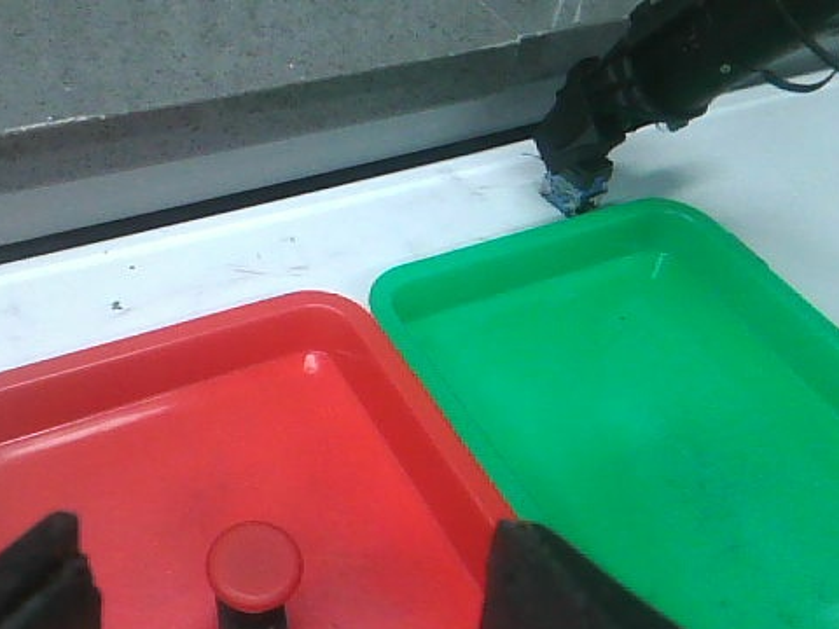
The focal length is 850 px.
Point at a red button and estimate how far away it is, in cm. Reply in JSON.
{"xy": [256, 563], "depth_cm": 33.8}
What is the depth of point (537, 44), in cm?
60.9
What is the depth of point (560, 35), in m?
0.614
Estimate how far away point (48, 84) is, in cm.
51.5
